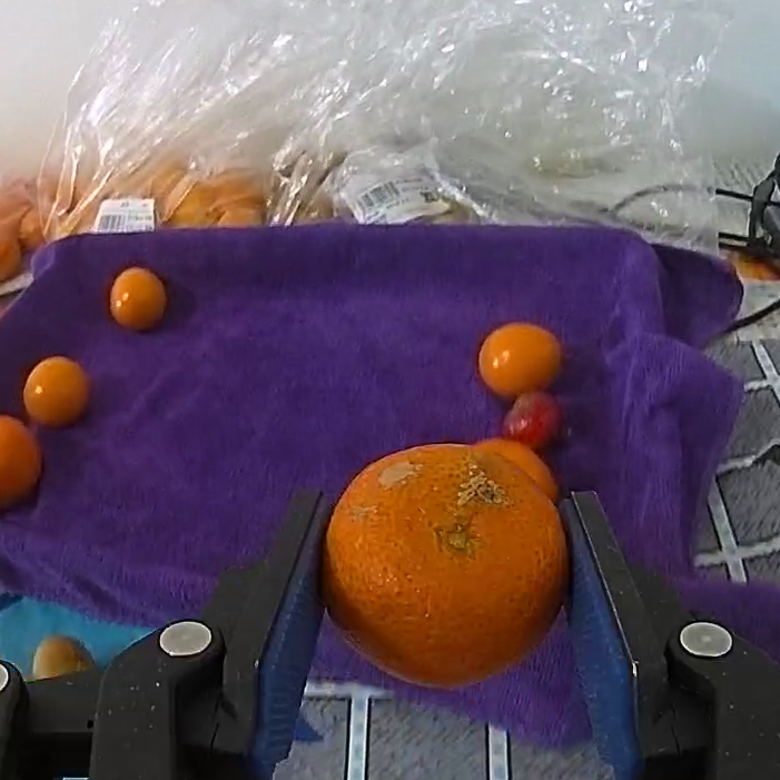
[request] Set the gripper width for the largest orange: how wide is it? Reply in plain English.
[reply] About 1.5 in across.
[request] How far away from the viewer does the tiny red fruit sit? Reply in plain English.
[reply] It's roughly 9.9 in from the lens.
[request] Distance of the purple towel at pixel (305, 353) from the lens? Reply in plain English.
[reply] That's 12.6 in.
